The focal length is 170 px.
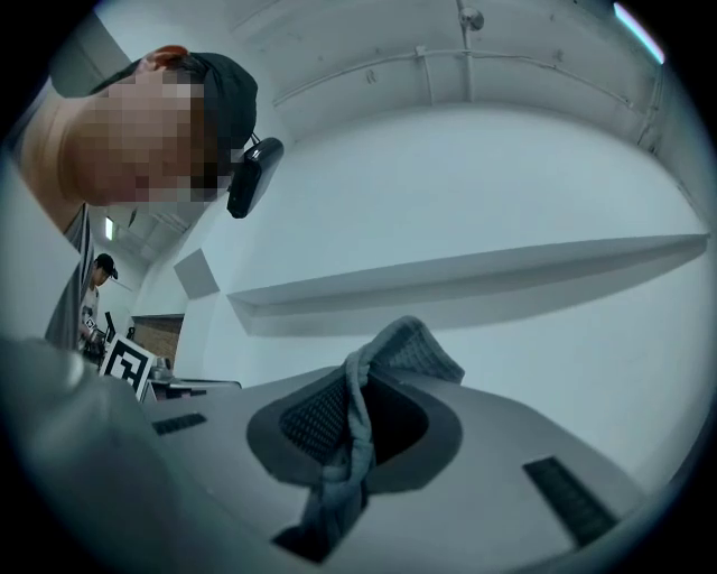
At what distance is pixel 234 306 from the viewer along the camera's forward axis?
25.25 inches

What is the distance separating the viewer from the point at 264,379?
1.858 feet

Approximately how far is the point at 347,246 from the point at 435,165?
0.47m

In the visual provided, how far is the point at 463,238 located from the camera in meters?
0.38

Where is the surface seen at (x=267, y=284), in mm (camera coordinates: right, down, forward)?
(-314, -8, 541)

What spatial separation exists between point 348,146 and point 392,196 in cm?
63.7

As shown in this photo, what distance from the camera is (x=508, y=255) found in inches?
13.62

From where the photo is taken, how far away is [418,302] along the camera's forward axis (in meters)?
0.50

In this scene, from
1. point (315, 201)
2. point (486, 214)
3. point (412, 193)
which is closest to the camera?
point (486, 214)

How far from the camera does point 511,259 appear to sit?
359 mm

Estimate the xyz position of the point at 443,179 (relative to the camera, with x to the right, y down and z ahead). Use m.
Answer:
(0.287, -0.362, 0.484)

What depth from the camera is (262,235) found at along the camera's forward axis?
0.69 meters

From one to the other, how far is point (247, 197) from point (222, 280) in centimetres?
62.8

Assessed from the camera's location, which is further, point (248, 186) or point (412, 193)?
point (412, 193)

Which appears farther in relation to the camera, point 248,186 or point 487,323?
point 487,323

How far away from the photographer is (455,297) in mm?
464

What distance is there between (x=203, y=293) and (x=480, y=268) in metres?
1.09
